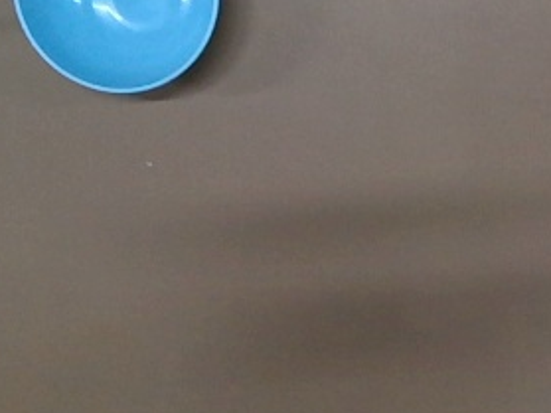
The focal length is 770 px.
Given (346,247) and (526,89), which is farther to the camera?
(346,247)

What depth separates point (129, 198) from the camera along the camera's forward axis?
0.612 meters

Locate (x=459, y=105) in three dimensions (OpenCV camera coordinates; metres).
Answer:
(0.136, -0.075, 0.556)

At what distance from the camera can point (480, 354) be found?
1.952ft

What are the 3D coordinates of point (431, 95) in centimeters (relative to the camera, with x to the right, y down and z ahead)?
(11.6, -8.2, 55.8)

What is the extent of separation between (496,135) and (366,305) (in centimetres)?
16.7

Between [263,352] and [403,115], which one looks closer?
[403,115]

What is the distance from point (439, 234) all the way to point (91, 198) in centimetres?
26.6

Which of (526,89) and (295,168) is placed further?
(295,168)

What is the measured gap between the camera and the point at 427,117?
562 mm

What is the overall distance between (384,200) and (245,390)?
0.190 m

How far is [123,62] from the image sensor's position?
56.7 cm

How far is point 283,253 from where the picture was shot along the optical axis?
0.602 metres

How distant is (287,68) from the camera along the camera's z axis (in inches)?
22.47

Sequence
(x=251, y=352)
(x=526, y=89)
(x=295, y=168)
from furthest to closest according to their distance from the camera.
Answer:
(x=251, y=352) > (x=295, y=168) > (x=526, y=89)

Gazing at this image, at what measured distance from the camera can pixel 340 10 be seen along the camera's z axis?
0.555m

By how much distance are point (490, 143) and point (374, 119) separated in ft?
0.294

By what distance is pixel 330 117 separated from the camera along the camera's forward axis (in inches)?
22.58

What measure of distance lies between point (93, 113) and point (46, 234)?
0.102 m

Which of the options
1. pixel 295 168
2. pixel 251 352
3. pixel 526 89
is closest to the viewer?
pixel 526 89

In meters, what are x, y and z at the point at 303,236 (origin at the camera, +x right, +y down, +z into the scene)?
(0.023, 0.022, 0.597)

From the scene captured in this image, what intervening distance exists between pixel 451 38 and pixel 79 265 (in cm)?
33.3

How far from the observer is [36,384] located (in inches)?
25.90
